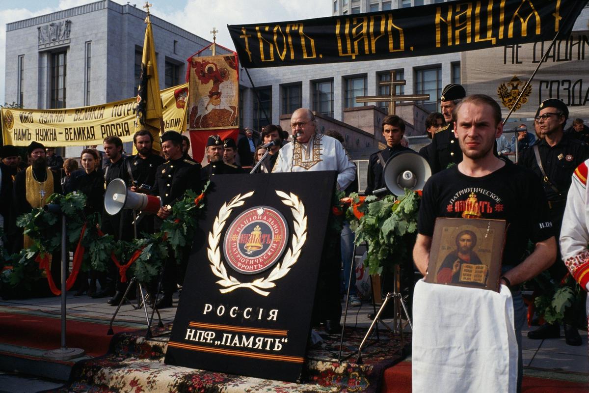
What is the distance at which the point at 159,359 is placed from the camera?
4.65m

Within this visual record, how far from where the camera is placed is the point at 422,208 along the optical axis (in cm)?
283

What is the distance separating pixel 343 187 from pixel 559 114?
205 cm

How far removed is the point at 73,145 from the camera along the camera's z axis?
37.8 ft

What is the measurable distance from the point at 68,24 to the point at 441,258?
36512 millimetres

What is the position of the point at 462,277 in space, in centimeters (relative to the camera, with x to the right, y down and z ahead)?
(75, 36, 250)

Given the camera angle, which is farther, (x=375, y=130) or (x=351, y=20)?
(x=375, y=130)

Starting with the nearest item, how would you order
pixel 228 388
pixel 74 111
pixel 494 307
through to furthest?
pixel 494 307, pixel 228 388, pixel 74 111

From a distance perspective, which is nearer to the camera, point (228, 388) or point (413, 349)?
point (413, 349)

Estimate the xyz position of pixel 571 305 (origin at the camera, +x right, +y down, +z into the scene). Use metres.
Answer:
(1.95, 0.77, 3.95)

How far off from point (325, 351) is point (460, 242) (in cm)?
217

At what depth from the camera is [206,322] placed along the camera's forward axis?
14.3 ft

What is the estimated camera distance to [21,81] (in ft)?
120

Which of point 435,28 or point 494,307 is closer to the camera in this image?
point 494,307

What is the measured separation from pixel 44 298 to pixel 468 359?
7.10 m

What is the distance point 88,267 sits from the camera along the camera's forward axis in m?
5.42

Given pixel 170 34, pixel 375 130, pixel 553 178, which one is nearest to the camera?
pixel 553 178

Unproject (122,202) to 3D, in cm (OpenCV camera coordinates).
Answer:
(-156, 6, 508)

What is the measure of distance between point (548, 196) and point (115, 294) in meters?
5.49

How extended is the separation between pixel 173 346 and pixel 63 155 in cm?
3192

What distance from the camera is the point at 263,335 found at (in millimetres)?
4098

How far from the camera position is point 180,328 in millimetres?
4469

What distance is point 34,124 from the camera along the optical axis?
1227 cm
